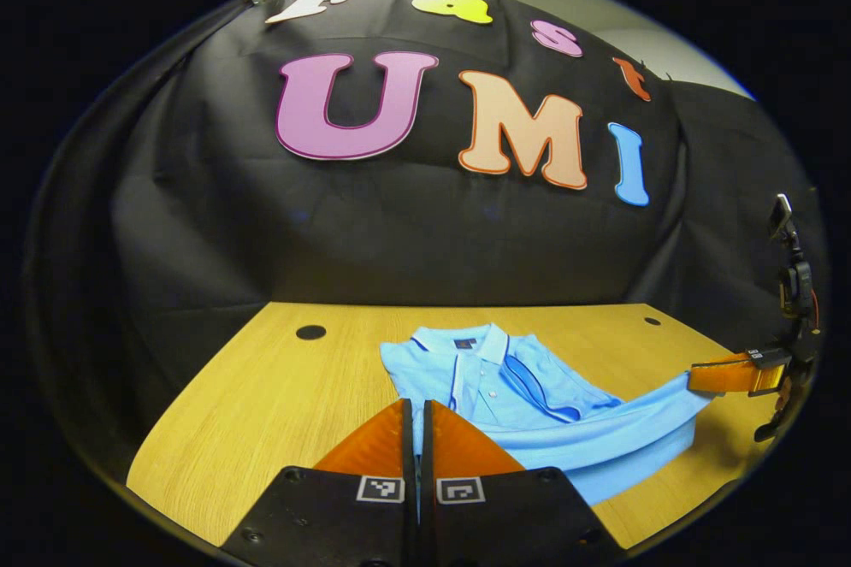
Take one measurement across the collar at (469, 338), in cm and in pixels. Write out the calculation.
Real size ≈ 16.0 cm
Opposite edges: (416, 329), (507, 346)
Size in pixels = sqrt((507 - 416)^2 + (346 - 329)^2) = 93 px
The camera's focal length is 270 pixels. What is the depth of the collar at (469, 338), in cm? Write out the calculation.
Depth = focal length * real size / size in pixels = 270 * 16.0 / 93 = 46.5 cm
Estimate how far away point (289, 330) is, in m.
0.45
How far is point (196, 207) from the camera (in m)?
0.41
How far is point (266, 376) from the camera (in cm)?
31.5
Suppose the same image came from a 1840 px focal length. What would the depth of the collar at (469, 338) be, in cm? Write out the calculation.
Depth = focal length * real size / size in pixels = 1840 * 16.0 / 93 = 316.6 cm
